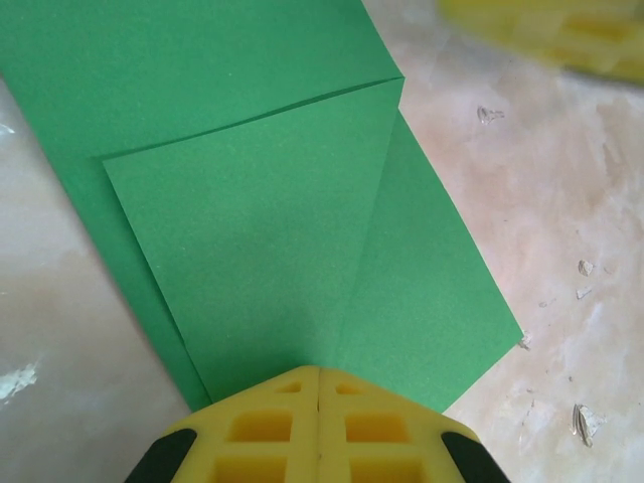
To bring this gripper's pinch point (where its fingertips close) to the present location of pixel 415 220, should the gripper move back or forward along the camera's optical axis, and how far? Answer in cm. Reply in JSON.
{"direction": "forward", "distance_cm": 2.6}

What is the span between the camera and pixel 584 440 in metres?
0.137

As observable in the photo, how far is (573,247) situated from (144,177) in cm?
15.3

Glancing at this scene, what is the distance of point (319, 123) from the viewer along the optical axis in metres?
0.110

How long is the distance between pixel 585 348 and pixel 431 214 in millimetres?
84

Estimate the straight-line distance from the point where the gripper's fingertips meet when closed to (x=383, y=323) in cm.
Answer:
2.7

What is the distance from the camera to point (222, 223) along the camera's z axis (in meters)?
0.093

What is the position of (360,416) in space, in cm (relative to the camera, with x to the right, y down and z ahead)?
(0.8, 3.1, 7.1)

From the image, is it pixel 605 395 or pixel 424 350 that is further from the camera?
pixel 605 395

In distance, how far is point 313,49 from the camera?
4.46 inches

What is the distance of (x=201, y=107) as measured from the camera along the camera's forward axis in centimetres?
9.6

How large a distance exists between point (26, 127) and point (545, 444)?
0.169m

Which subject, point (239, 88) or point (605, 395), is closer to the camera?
point (239, 88)

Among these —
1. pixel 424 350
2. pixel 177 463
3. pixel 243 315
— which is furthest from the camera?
pixel 424 350

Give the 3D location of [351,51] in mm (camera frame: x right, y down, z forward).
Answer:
(11, -58, 119)

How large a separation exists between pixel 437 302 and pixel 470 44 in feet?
0.317

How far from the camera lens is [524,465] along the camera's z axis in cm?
12.4

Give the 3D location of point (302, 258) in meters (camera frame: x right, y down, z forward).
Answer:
(-0.003, 0.003, 0.101)

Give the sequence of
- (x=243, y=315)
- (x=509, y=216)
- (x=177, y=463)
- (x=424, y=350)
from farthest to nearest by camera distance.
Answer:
1. (x=509, y=216)
2. (x=424, y=350)
3. (x=243, y=315)
4. (x=177, y=463)

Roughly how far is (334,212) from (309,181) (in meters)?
0.011

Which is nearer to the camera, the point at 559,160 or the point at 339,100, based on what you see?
the point at 339,100

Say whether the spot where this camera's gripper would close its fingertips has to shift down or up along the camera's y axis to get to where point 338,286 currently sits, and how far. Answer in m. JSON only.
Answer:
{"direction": "up", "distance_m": 0.023}

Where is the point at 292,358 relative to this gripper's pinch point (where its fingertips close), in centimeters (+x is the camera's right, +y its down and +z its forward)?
(-0.6, -0.7, 0.2)

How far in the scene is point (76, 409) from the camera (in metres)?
0.076

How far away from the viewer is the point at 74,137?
82mm

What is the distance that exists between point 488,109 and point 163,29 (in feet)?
0.363

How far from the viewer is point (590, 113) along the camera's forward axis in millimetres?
173
